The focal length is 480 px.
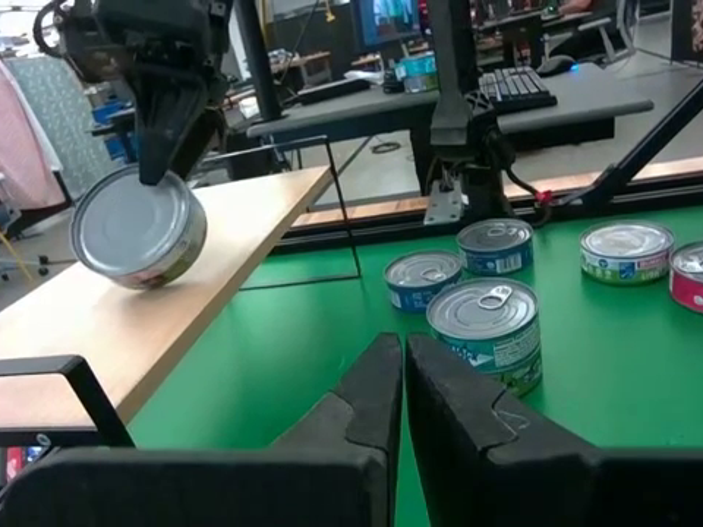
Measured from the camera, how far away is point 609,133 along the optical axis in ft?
2.827

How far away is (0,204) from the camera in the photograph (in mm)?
3634

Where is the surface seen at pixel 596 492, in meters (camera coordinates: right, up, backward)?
(0.018, -0.017, -0.035)

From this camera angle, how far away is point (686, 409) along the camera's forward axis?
0.313 metres

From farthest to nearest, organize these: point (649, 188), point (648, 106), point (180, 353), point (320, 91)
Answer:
point (320, 91) → point (648, 106) → point (649, 188) → point (180, 353)

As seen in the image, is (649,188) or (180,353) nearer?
(180,353)

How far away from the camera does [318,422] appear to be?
6.4 centimetres

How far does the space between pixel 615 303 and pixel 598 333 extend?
0.049 m

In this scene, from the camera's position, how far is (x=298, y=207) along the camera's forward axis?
1.455ft

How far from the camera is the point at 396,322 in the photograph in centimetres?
49.2

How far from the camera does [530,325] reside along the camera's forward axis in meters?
0.341

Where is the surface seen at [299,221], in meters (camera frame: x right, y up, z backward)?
(-0.088, 0.071, -0.809)

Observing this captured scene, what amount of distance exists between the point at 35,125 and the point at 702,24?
238.68 inches

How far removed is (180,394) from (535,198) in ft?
1.649

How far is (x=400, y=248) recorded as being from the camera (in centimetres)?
65.7

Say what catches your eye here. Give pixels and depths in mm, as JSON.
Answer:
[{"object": "shelf board", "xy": [180, 299], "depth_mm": 307}]

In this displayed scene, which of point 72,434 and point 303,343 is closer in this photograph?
point 72,434

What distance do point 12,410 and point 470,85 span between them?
0.541 m
